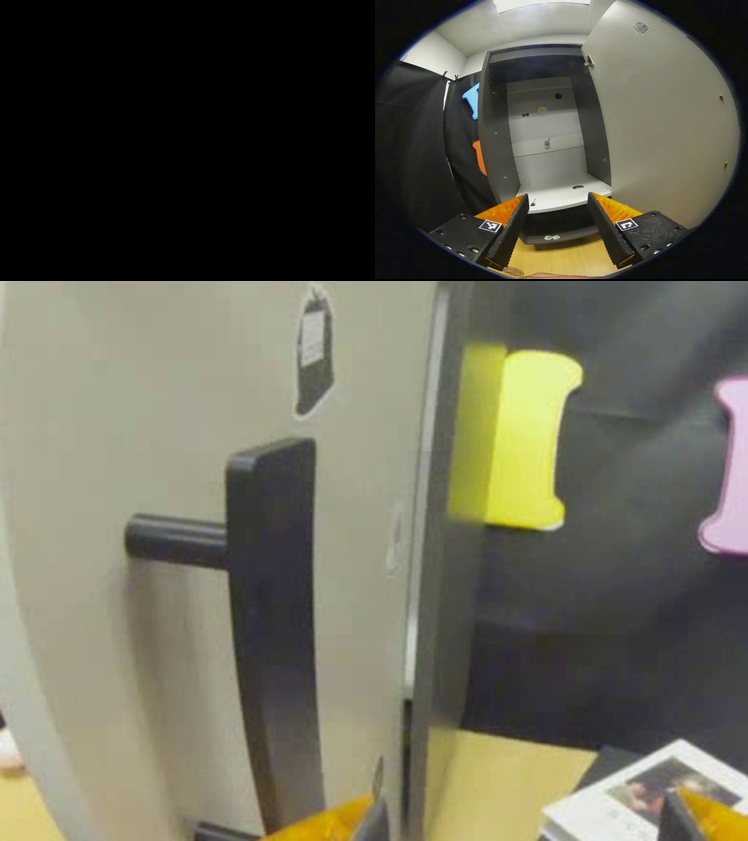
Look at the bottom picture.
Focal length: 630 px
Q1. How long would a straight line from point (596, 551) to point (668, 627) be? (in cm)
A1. 17.7 centimeters

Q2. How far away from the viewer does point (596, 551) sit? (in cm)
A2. 85.1 centimeters

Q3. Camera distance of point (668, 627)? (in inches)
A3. 33.0 inches

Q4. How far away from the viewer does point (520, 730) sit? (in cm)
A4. 93.0 centimeters

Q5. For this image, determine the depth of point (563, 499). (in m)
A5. 0.858 meters

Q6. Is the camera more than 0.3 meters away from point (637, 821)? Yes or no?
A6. Yes

